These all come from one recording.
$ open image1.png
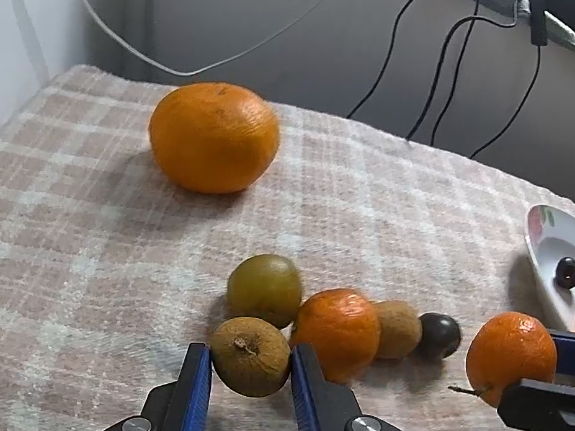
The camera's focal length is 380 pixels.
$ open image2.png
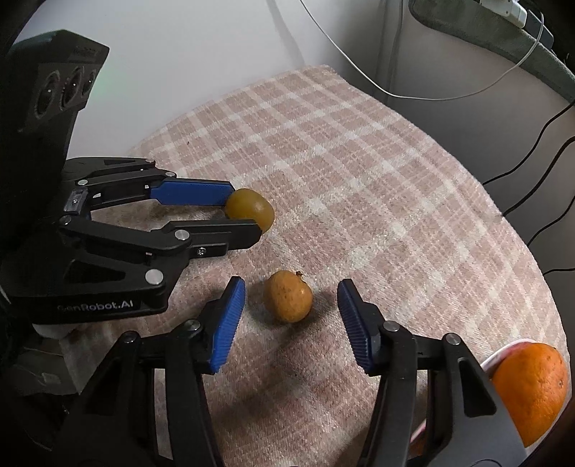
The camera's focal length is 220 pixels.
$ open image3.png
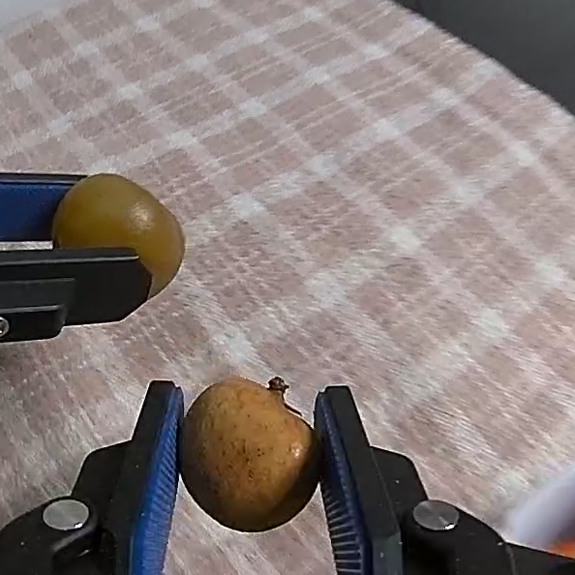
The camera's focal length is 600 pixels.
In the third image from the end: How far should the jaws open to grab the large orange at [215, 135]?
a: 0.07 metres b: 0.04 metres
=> a: 0.07 metres
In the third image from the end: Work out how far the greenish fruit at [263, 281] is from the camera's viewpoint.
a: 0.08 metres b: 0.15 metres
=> b: 0.15 metres
